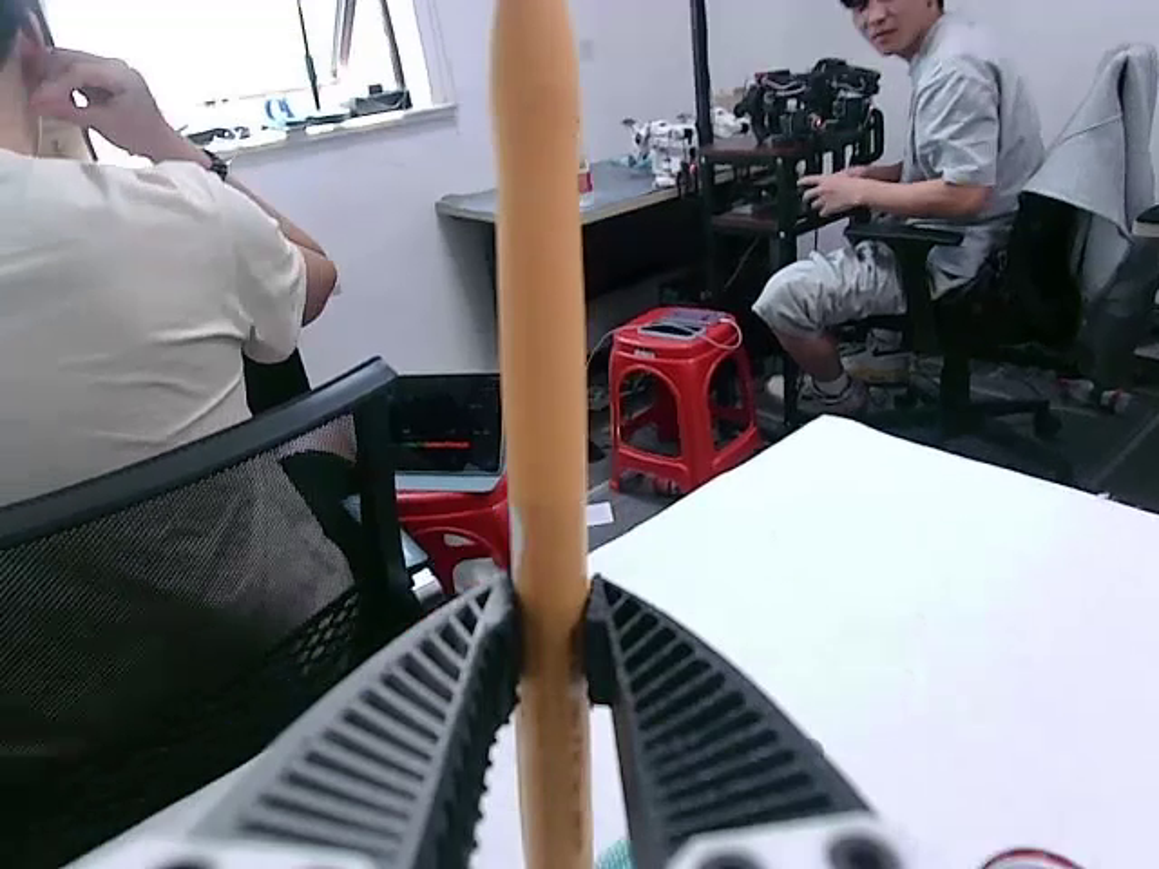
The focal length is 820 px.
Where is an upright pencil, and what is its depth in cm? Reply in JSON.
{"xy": [538, 272], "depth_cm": 10.8}
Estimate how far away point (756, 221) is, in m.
2.497
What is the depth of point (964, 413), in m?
2.316
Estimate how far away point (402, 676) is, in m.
0.100
